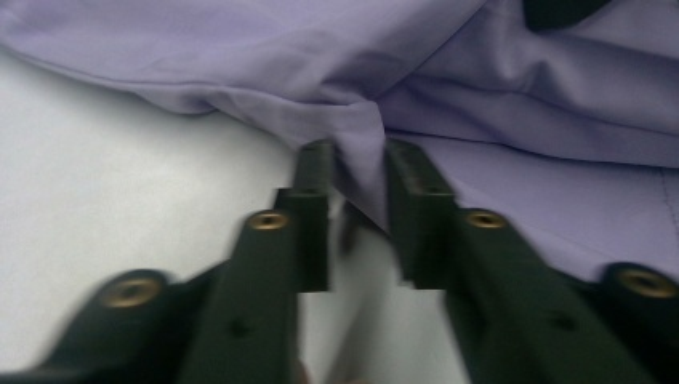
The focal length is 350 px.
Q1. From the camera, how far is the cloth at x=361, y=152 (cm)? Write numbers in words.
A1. Ten centimetres.

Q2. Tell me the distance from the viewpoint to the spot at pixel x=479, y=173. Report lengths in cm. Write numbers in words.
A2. Eleven centimetres.

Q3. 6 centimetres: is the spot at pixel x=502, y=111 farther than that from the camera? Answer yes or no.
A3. Yes.

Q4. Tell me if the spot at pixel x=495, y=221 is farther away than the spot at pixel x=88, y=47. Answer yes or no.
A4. No.

